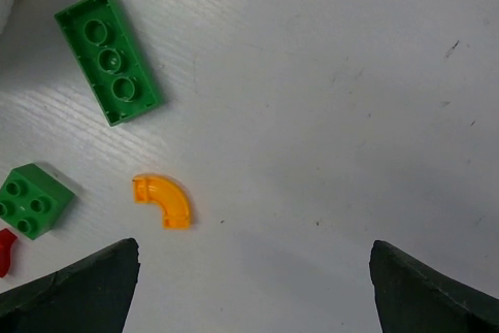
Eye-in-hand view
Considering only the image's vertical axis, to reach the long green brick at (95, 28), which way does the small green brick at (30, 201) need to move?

Up.

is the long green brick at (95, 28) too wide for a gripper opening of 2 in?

No.

